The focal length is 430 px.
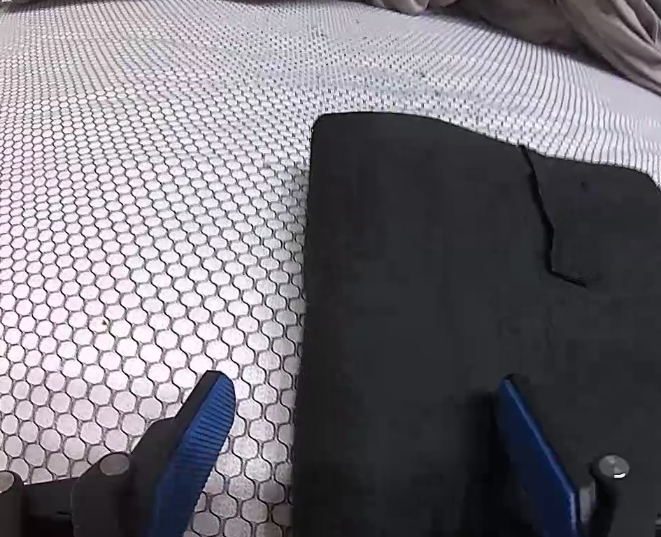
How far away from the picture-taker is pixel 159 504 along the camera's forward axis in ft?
0.225

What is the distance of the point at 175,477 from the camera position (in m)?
0.078

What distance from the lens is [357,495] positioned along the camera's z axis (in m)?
0.117

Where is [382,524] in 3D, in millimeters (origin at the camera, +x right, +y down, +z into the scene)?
(14, 76, 112)

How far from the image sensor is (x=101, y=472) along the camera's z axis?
0.070 metres

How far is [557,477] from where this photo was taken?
0.073 m

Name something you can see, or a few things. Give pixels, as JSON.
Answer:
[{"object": "honeycomb mattress", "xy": [61, 245]}, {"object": "black pants", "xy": [446, 314]}, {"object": "bed", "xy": [96, 217]}]

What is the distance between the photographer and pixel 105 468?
2.83 inches

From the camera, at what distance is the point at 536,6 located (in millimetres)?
555

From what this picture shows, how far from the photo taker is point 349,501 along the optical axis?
116 millimetres

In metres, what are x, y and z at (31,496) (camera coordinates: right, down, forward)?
(-0.061, 0.045, 0.063)
